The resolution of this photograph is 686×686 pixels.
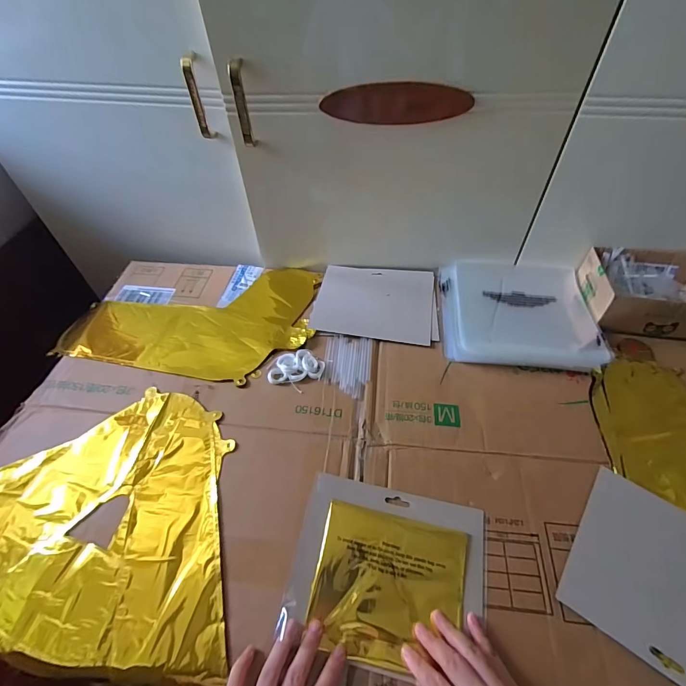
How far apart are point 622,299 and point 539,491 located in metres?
0.318

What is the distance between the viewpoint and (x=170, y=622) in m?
0.383

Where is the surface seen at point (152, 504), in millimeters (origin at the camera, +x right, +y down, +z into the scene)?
(-226, 191, 454)

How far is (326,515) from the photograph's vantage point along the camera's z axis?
0.430 meters

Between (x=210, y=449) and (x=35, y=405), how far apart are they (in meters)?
0.276

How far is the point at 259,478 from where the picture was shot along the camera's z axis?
0.468 meters

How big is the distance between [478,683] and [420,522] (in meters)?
0.141

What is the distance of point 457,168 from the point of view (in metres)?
0.675

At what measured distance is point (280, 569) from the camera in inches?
15.97

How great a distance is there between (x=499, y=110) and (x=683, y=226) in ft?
1.197

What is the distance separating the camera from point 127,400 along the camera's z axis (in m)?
0.544

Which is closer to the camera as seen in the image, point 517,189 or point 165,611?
point 165,611

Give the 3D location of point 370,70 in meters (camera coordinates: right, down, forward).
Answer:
(0.076, -0.758, 1.069)

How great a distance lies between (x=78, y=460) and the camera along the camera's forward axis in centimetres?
48.6

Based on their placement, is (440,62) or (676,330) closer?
(676,330)

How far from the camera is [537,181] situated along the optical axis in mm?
628

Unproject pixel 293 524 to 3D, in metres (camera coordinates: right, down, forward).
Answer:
(-0.056, 0.204, 0.432)

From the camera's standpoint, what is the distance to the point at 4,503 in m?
0.457

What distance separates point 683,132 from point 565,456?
1.651ft

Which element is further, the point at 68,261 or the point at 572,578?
the point at 68,261

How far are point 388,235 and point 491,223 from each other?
18.6cm

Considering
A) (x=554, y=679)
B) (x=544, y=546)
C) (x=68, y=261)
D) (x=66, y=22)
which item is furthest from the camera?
(x=66, y=22)

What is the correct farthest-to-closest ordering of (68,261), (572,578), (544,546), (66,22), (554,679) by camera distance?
(66,22), (68,261), (572,578), (544,546), (554,679)
